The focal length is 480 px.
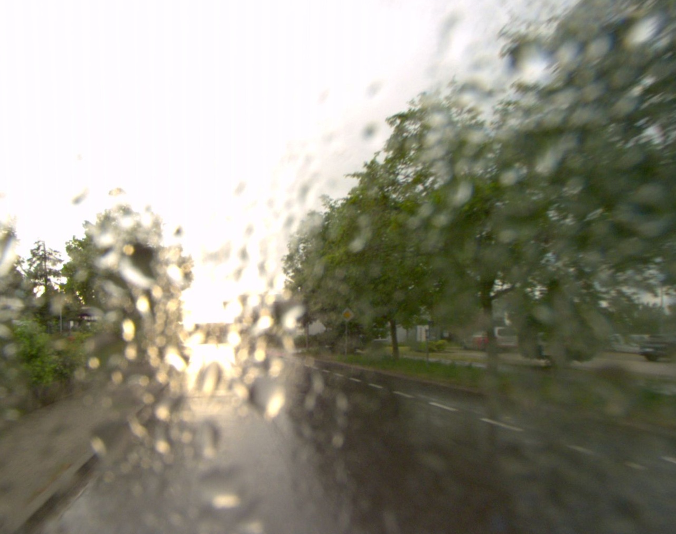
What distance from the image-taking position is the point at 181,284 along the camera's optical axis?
1275 inches

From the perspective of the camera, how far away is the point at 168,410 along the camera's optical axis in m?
9.98

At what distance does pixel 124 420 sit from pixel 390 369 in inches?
467

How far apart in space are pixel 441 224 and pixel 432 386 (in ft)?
17.8

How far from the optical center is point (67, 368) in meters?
9.78

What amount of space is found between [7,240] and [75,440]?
29.5 ft

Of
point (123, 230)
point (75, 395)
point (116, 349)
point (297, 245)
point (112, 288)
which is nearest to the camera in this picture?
point (75, 395)

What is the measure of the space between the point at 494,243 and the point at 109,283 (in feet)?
80.8

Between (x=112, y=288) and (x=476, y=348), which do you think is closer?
(x=112, y=288)

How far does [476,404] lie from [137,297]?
2573 cm

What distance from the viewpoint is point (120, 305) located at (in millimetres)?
33638

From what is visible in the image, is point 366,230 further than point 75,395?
Yes

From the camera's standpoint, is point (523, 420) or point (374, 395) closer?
point (523, 420)

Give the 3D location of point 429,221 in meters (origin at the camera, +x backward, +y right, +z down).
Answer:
(-12.22, 1.89, -0.97)

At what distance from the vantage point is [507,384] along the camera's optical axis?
44.4 ft

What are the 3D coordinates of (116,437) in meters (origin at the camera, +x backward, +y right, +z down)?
(-6.71, -3.46, 2.64)

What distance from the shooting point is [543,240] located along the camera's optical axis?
32.9ft

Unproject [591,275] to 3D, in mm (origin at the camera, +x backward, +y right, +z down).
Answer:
(-11540, 4939, 290)

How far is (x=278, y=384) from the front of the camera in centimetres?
1552

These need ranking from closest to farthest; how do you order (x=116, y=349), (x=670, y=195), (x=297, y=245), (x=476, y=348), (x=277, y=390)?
(x=670, y=195)
(x=277, y=390)
(x=116, y=349)
(x=297, y=245)
(x=476, y=348)

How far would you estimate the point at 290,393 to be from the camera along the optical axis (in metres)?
13.2

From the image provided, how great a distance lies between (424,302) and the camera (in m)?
17.2

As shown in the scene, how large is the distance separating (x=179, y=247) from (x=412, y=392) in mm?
24421
